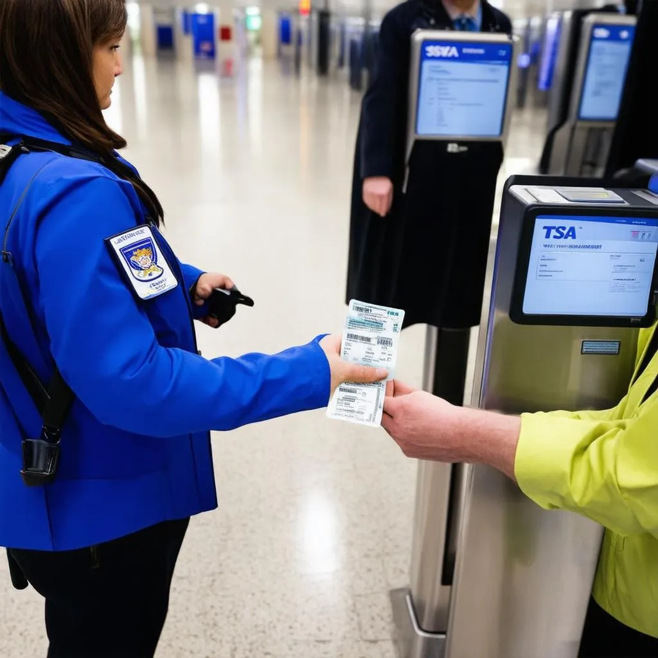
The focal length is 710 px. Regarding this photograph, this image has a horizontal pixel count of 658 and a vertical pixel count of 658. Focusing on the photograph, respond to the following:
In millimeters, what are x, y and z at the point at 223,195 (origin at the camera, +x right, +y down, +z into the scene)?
(-910, -1160, 6168)

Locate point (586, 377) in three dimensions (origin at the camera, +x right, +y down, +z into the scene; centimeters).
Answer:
(41, 8, 113)

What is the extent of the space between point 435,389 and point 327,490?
55 centimetres

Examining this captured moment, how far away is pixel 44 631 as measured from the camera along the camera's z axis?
1.92 metres

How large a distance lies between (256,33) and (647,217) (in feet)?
85.6

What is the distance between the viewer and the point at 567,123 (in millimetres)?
4184

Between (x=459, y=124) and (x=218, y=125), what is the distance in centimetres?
793

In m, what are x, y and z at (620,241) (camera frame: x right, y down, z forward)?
(0.41, -0.12, 0.99)

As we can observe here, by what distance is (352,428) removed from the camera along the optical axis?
2893 mm

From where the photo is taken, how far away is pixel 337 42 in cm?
1827

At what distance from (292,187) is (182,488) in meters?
5.52

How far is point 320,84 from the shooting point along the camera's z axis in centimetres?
1609

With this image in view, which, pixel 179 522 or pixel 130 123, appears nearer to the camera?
pixel 179 522

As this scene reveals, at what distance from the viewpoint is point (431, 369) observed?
7.50 feet

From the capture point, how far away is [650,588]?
3.51 ft

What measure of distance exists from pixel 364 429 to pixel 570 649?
161 cm

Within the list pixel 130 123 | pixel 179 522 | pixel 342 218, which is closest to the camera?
pixel 179 522

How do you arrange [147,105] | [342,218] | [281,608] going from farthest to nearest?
[147,105] → [342,218] → [281,608]

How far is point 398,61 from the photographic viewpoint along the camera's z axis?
2.18 m

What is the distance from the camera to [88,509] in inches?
42.6

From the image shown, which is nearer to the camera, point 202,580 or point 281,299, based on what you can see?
point 202,580

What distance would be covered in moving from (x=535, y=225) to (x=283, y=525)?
1635 millimetres

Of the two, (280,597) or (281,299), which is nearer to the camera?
(280,597)
